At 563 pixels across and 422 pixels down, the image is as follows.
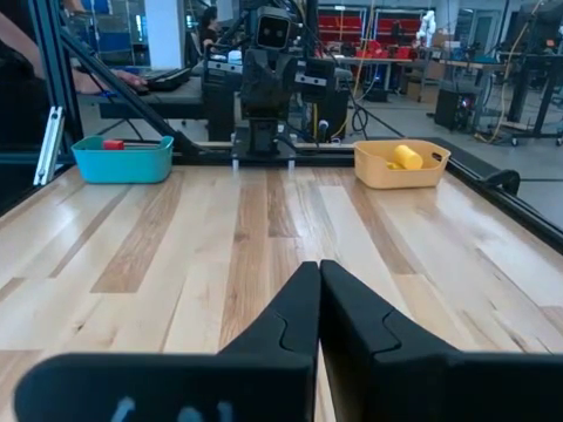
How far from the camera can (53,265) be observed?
40.6cm

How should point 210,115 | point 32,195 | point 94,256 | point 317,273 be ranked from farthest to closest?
point 210,115, point 32,195, point 94,256, point 317,273

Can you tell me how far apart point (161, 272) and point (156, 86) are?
0.889m

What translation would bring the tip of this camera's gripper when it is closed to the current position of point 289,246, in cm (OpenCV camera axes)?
(-0.1, 2.4, 35.2)

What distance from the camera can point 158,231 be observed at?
0.488 metres

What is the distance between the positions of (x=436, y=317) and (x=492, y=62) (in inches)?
194.04

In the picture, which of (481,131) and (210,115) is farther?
(481,131)

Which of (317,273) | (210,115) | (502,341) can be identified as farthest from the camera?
(210,115)

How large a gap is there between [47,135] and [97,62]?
0.503ft

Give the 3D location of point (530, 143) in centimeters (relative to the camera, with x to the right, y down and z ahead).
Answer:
(292.5, -79.2, 444.2)

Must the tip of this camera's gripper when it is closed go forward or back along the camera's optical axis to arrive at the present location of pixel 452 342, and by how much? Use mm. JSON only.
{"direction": "forward", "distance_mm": 211}

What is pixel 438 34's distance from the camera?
4.522 m

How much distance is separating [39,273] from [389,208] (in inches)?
18.23

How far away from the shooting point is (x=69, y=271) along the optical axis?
1.306 ft

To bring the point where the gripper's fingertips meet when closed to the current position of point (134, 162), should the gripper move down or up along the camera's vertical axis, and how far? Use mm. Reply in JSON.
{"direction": "up", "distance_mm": 98}

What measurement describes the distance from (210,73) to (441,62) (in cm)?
430.4

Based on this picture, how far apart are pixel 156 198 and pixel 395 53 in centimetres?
485.5

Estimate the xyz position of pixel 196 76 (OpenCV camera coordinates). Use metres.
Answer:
(-0.314, -0.495, 1.401)

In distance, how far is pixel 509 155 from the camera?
393.3cm

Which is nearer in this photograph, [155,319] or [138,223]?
[155,319]

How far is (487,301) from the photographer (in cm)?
37.2

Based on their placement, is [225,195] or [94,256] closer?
[94,256]

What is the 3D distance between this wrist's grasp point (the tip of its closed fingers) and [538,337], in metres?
0.320

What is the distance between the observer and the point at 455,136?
4.461 metres

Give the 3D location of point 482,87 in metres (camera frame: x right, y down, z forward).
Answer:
(2.354, -1.450, 4.440)

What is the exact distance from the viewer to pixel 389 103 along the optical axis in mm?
5281

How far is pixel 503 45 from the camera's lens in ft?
14.001
